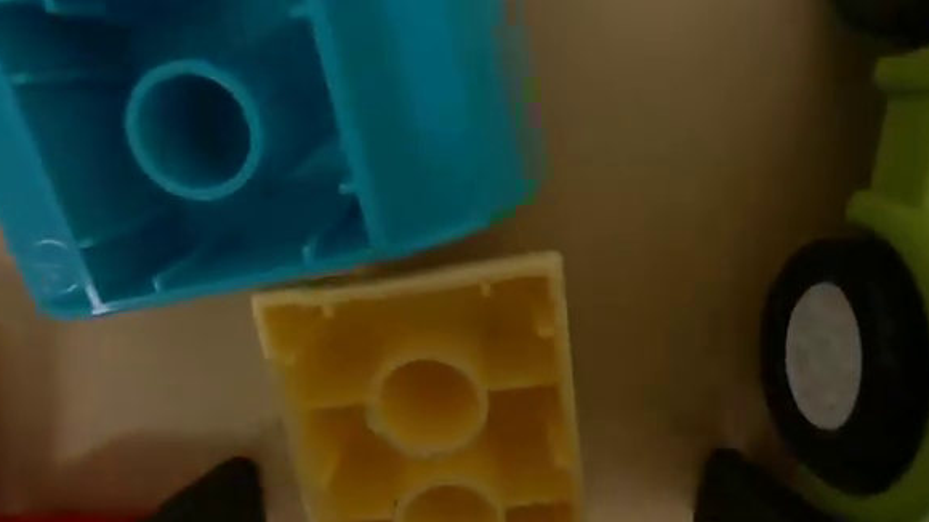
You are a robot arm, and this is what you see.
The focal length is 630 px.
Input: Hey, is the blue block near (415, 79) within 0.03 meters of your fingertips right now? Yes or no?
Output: No.
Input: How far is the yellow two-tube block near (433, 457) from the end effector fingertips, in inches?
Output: 1.0 inches.
